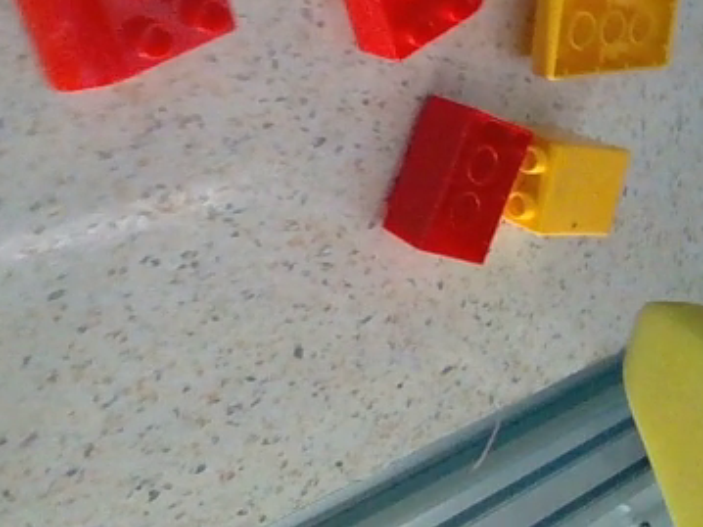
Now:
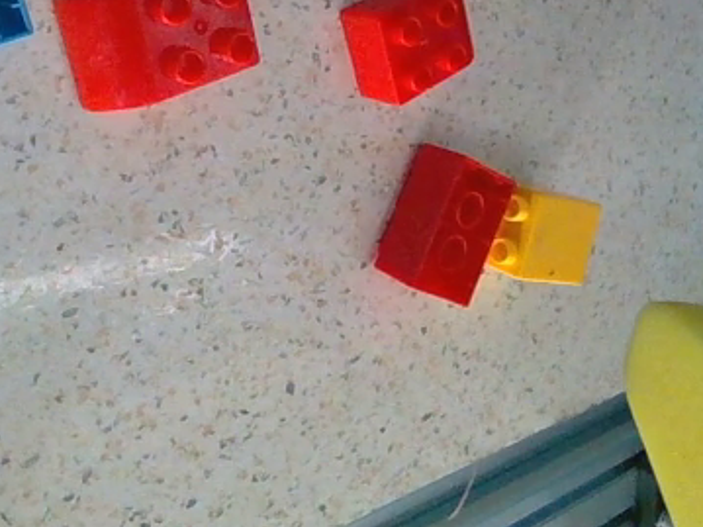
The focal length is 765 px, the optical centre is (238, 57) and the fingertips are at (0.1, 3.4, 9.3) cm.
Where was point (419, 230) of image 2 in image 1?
[428, 188]
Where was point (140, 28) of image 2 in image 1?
[99, 2]
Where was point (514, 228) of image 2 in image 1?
[531, 180]
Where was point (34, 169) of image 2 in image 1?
[3, 154]
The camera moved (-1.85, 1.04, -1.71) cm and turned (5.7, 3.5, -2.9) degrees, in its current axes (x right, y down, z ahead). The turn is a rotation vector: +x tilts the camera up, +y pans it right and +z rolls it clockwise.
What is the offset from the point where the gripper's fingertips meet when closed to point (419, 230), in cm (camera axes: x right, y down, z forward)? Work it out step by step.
Match in image 1: (428, 188)
Lens distortion: small
Without the rotation = (428, 188) rotated by (-5.7, -3.5, 2.9) degrees = (374, 274)
Shift in x = 374 − 419 = -45 px
Pixels from centre = 374 − 238 = 136 px
Depth = (focal length × move right − pixels from centre × move ahead) ÷ shift = (765 × (-1.85) − 136 × (-1.71)) ÷ (-45) = (-1415.25 − (-232.56)) ÷ (-45) = -1182.69 ÷ (-45) = 26.3 cm
Right of the camera = (x − centre x) × depth ÷ focal length = (419 − 238) × 26.3 ÷ 765 = 6.2 cm
Down from the camera = (y − centre y) × depth ÷ focal length = (230 − 57) × 26.3 ÷ 765 = 5.9 cm
Offset = (right, down, depth) − fingertips = (6.2, 5.9, 26.3) − (0.1, 3.4, 9.3) = (6.1, 2.5, 17.0) cm
If I closed now, would that point be between the fingertips? no
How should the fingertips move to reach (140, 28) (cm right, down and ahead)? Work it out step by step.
Match in image 1: (99, 2)
Lens distortion: small
Without the rotation = (99, 2) rotated by (-5.7, -3.5, 2.9) degrees = (52, 70)
Shift in x = 52 − 140 = -88 px
Pixels from centre = 52 − 238 = -186 px
Depth = (focal length × move right − pixels from centre × move ahead) ÷ shift = (765 × (-1.85) − (-186) × (-1.71)) ÷ (-88) = (-1415.25 − 318.06) ÷ (-88) = -1733.31 ÷ (-88) = 19.7 cm
Right of the camera = (x − centre x) × depth ÷ focal length = (140 − 238) × 19.7 ÷ 765 = -2.5 cm
Down from the camera = (y − centre y) × depth ÷ focal length = (28 − 57) × 19.7 ÷ 765 = -0.7 cm
Offset = (right, down, depth) − fingertips = (-2.5, -0.7, 19.7) − (0.1, 3.4, 9.3) = (-2.6, -4.1, 10.4) cm
If I closed now, would that point be between the fingertips? no
